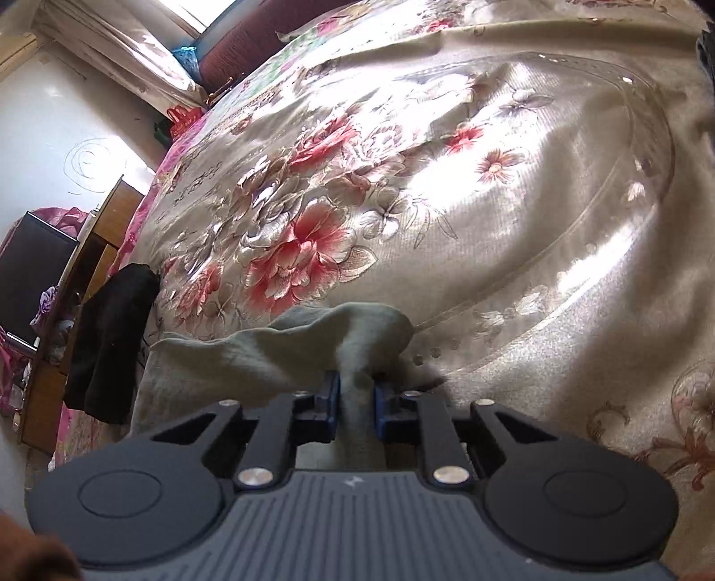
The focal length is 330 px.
What's the 3D distance the folded grey-green pants located at column 272, row 353 to the floral bedspread located at column 446, row 201?
[1] 3.7 cm
[2] 7.0 cm
[3] 25.9 cm
[4] 13.5 cm
4
Work out how far the black garment located at column 111, row 339 is from the spot at column 624, row 297.
[1] 50.4 cm
[2] 107.3 cm
1
In three-dimensional space, how far apart are the spot at column 514, row 343 and the spot at column 187, row 80?
[1] 544.8 cm
[2] 254.6 cm
[3] 118.9 cm
2
What depth would a depth sensor at the camera report for the wooden cabinet located at column 89, row 250?
[1] 1017.5 cm
[2] 243.8 cm
[3] 498.1 cm
[4] 119.3 cm
4
